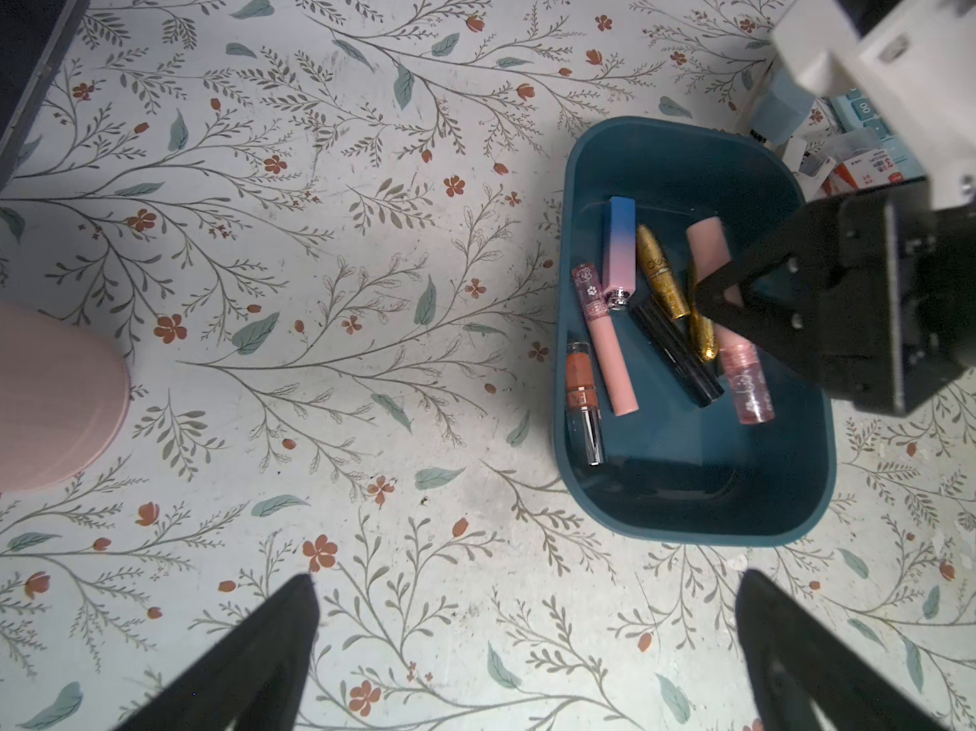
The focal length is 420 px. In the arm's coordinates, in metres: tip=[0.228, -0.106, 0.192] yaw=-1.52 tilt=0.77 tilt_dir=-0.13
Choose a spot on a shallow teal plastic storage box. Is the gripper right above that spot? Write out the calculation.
Shallow teal plastic storage box: at (706, 481)
Going straight down, the gripper lands at: (476, 524)
Gap right in the picture ≈ 0.155 m
Gap up in the picture ≈ 0.023 m
Picture right, in the arm's axes = (cos(yaw), sin(yaw)) = (cos(-1.52), sin(-1.52)) = (0.051, -0.999)
Picture up, in the arm's axes = (-sin(yaw), cos(yaw)) = (0.999, 0.051)
Move = gap right × picture right + gap up × picture up = 0.155 × (0.051, -0.999) + 0.023 × (0.999, 0.051) = (0.031, -0.154) m
New position = tip + move = (0.228, -0.106) + (0.031, -0.154) = (0.259, -0.260) m
Distance to move = √(0.031² + (-0.154)²) = 0.157 m
Lined up (within 0.02 m)? 0.157 ≥ 0.02, so no
